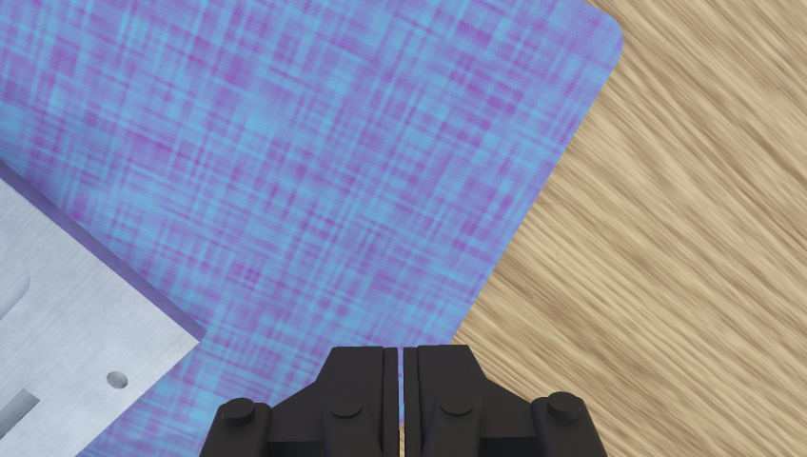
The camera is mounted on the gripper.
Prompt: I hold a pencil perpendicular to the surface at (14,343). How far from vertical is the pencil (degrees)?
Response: About 0°

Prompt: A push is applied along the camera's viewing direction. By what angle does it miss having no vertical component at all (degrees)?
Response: About 67°

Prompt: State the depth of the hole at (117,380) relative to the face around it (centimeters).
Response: About 0.3 centimetres

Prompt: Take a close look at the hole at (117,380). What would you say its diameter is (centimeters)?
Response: About 1.0 centimetres

